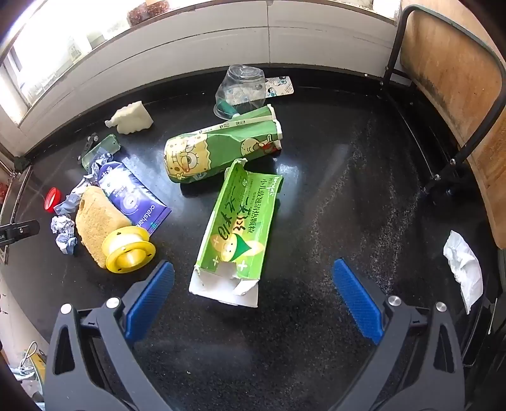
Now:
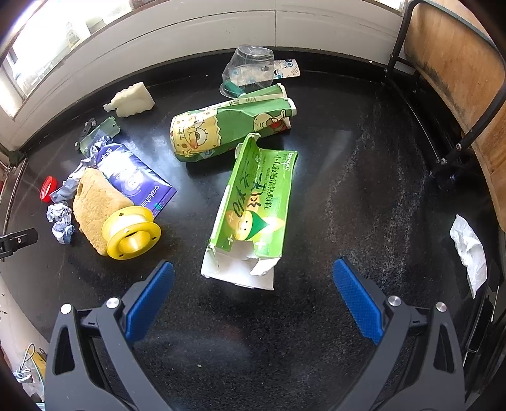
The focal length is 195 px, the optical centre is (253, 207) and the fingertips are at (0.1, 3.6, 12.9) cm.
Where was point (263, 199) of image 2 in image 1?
[247, 223]
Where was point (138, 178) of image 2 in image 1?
[136, 197]
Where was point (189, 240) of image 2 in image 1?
[182, 258]
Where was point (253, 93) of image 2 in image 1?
[243, 115]
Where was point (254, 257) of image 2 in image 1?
[237, 277]
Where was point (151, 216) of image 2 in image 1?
[146, 235]
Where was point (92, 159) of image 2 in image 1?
[94, 176]
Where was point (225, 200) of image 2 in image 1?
[210, 225]
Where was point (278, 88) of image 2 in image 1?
[268, 110]
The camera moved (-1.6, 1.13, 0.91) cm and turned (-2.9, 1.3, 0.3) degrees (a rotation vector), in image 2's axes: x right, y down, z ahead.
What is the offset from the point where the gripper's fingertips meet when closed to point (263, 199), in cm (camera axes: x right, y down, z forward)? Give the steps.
Same point in image 1: (247, 223)
Lens distortion: small
With the camera's turn undone = (247, 223) rotated by (2.9, -1.3, -0.3) degrees = (243, 213)
Disparity in x = 243 − 263 = -20 px
Pixels from centre = 243 − 253 = -10 px
Depth = (focal length × move right − pixels from centre × move ahead) ÷ disparity = (195 × (-1.6) − (-10) × 0.91) ÷ (-20) = (-312 − (-9.1)) ÷ (-20) = -302.9 ÷ (-20) = 15.1 cm
Right of the camera = (x − centre x) × depth ÷ focal length = (263 − 253) × 15.1 ÷ 195 = 0.8 cm
Down from the camera = (y − centre y) × depth ÷ focal length = (199 − 207) × 15.1 ÷ 195 = -0.6 cm
From the fingertips = (right, down, depth) − fingertips = (0.8, -0.6, 15.1) − (0.1, 3.6, 12.9) = (0.7, -4.2, 2.2) cm
Between the fingers? no
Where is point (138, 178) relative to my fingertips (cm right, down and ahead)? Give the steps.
Same point in image 1: (136, 197)
Lens distortion: too large to triangulate
Depth ≈ 18.9 cm
Right of the camera ≈ -12.8 cm
Down from the camera ≈ -3.2 cm
From the fingertips = (right, down, depth) − fingertips = (-12.8, -3.2, 18.9) − (0.1, 3.6, 12.9) = (-12.9, -6.8, 6.0) cm
Between the fingers? no
